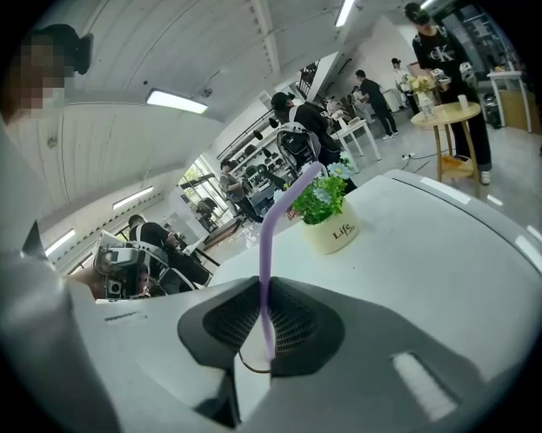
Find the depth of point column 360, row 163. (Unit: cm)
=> 216.6 centimetres
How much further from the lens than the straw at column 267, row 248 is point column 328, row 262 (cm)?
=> 15.7 centimetres
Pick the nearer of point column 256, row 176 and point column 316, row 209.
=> point column 316, row 209
